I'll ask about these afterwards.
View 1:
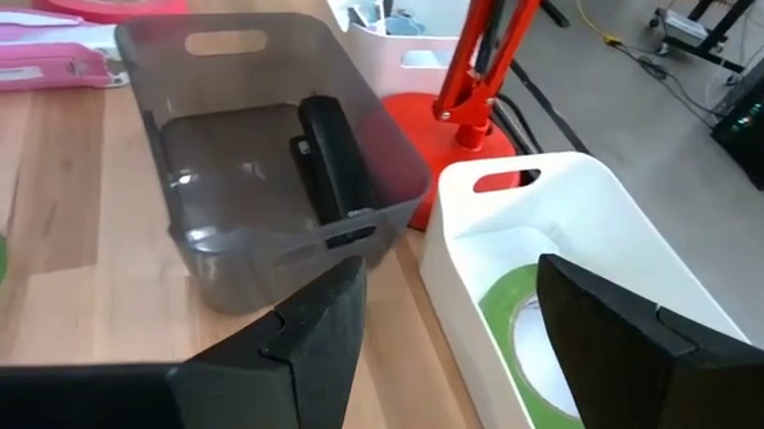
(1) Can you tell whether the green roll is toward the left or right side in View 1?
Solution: Right.
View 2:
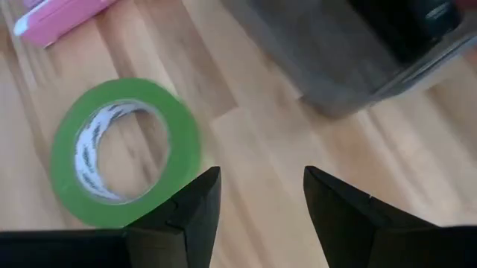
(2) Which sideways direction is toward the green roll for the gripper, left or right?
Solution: Left.
